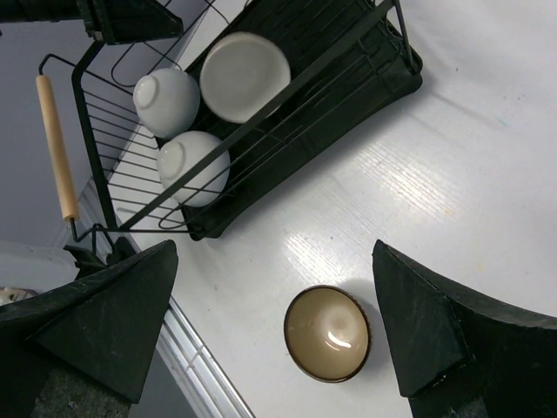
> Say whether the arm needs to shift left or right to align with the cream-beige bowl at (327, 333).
right
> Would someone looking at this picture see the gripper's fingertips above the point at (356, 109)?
no
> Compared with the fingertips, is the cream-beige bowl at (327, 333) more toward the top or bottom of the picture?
bottom
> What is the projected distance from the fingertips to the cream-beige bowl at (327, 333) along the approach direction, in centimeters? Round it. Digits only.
8
